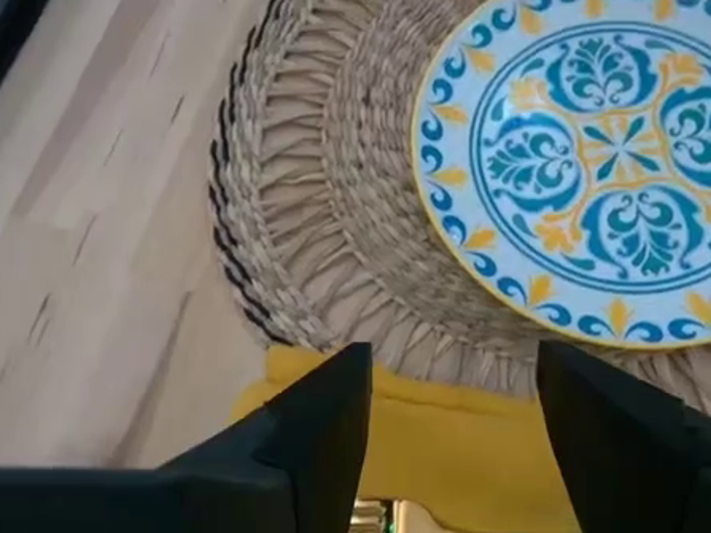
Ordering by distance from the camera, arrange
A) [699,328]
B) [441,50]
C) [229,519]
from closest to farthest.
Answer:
[229,519]
[699,328]
[441,50]

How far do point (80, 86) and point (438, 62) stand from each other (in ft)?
0.745

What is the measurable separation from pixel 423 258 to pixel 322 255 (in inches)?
2.08

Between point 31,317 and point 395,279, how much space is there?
0.202 meters

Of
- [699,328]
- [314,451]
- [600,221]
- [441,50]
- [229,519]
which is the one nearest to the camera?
[229,519]

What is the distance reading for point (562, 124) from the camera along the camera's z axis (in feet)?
0.832

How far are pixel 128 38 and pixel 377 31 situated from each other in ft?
0.533

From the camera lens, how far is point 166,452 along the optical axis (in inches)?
10.27

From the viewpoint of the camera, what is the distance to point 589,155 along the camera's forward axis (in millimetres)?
246

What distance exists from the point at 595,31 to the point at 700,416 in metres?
0.261

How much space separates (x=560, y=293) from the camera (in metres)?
0.224

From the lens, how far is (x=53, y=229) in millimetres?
314

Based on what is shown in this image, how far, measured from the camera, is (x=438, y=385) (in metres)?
0.230

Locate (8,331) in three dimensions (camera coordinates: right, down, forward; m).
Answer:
(-0.188, 0.036, 0.301)

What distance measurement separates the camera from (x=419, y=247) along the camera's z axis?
0.851 feet

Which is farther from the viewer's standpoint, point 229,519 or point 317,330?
point 317,330

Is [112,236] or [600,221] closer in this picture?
[600,221]

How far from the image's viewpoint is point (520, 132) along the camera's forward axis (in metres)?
0.256

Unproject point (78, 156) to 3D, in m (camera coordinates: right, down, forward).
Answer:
(-0.163, -0.065, 0.326)

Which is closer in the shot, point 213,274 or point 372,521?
point 372,521

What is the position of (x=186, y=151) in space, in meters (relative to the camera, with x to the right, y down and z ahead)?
(-0.096, -0.066, 0.310)

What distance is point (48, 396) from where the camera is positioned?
284mm

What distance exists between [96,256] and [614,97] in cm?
29.2
